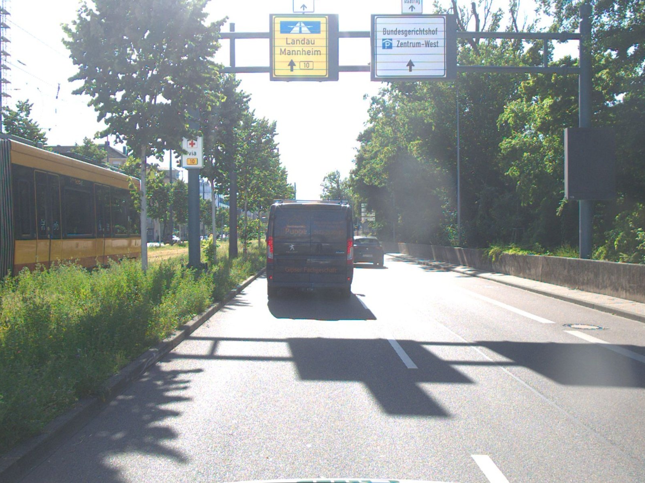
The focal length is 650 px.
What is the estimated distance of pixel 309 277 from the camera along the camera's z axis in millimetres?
14472

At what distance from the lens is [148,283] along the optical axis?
11.6m

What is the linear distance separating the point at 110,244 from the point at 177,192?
52.9m

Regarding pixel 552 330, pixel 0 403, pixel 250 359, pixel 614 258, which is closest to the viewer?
pixel 0 403

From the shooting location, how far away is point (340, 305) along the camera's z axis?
13.6 metres

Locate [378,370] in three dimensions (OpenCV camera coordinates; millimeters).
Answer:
(627, 1384, 7338)

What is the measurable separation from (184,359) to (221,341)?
50.7 inches

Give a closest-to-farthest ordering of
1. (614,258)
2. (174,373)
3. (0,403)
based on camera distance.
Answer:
(0,403) → (174,373) → (614,258)

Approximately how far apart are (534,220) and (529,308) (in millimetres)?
15379

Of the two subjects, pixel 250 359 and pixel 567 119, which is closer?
pixel 250 359

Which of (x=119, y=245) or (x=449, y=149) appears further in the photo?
(x=449, y=149)

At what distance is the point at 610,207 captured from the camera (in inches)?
930

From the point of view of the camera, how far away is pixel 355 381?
6817mm

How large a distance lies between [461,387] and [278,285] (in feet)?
26.9

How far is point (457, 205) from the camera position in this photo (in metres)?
40.4

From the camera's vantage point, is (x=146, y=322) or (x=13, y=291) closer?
(x=146, y=322)

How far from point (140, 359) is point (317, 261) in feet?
24.8

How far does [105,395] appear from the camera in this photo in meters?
5.61

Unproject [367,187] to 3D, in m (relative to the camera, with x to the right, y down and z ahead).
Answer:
(4.48, -5.12, 65.01)

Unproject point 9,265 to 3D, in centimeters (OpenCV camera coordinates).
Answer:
(-664, 49, 1372)

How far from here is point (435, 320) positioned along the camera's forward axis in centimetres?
1155

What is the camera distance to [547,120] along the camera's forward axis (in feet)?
71.3

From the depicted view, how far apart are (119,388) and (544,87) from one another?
18180 millimetres
